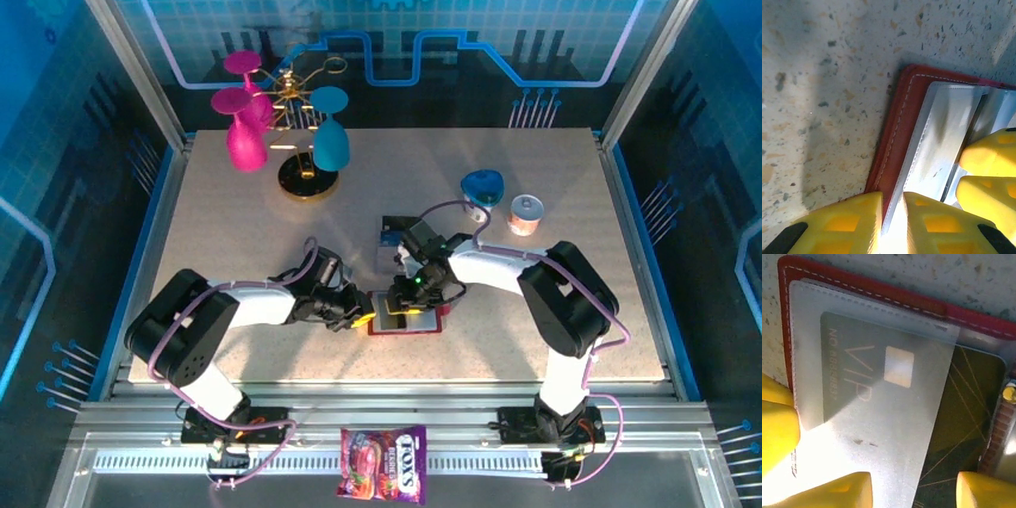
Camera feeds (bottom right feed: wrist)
far object the snap stud at <1012, 393> vs the surface at <852, 461> ... The surface at <852, 461>
excess range of the surface at <835, 429> relative to the surface at <893, 260> ... 34 millimetres
nearer item, the surface at <989, 470> vs the surface at <773, 401> ... The surface at <989, 470>
range to the surface at <826, 389> ... 109 millimetres
the surface at <841, 301> camera distance ... 90 millimetres
the snap stud at <1012, 393> to the surface at <989, 470> straight line ... 26 millimetres
dist the surface at <841, 301> to the surface at <852, 461> ... 61 millimetres
